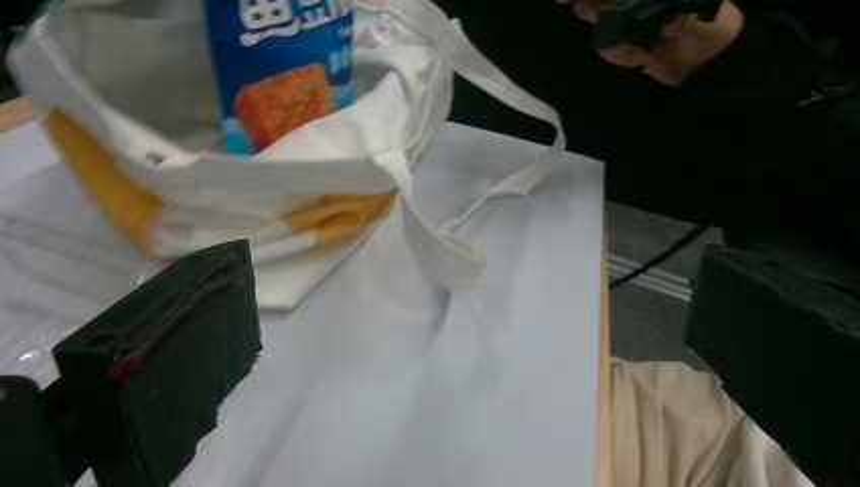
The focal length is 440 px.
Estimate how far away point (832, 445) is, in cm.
6.2
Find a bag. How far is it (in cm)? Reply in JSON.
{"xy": [108, 57], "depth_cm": 24.2}
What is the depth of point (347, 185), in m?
0.251
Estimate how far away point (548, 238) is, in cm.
36.5
